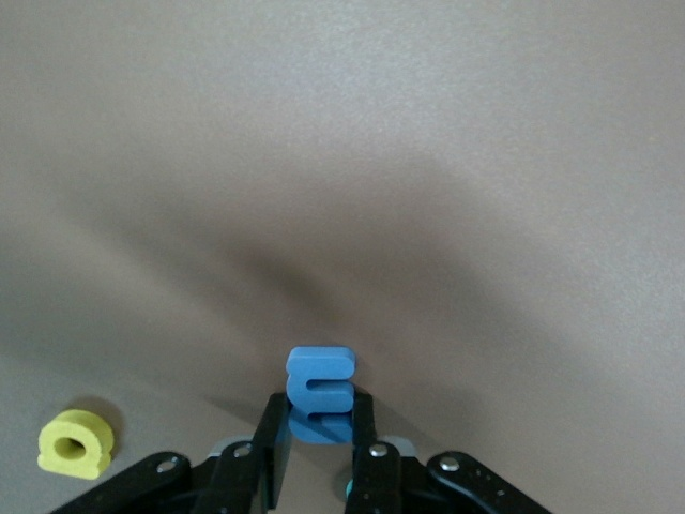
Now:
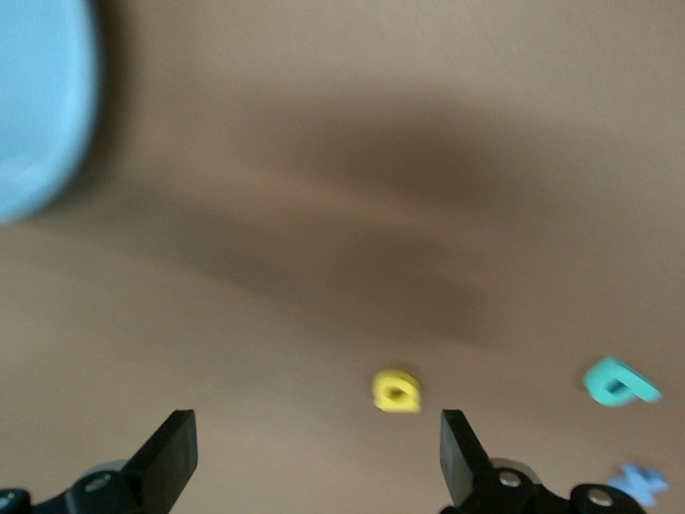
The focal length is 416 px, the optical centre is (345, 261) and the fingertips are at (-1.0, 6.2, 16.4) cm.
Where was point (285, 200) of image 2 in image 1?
out of view
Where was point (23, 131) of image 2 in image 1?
out of view
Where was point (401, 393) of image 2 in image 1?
[79, 447]
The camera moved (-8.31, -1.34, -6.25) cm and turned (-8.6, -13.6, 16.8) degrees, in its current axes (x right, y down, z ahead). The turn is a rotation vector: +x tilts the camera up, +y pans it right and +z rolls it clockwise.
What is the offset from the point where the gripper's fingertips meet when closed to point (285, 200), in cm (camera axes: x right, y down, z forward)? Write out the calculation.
Same point in image 1: out of view, so can't triangulate
Estimated depth ≈ 20.7 cm
Right of the camera = (x - centre x) * depth / focal length = (285 - 345) * 20.7 / 416 = -3.0 cm
Down from the camera = (y - centre y) * depth / focal length = (200 - 261) * 20.7 / 416 = -3.0 cm
From the fingertips = (right, down, depth) - fingertips = (-3.0, -3.0, 20.7) - (-1.0, 6.2, 16.4) = (-2.0, -9.2, 4.3) cm
Between the fingers? no
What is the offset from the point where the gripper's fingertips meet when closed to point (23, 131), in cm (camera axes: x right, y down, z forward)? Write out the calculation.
Same point in image 1: out of view, so can't triangulate
Estimated depth ≈ 19.9 cm
Right of the camera ≈ -15.6 cm
Down from the camera ≈ -6.3 cm
From the fingertips = (right, down, depth) - fingertips = (-15.6, -6.3, 19.9) - (-1.0, 6.2, 16.4) = (-14.6, -12.5, 3.5) cm
Between the fingers? no
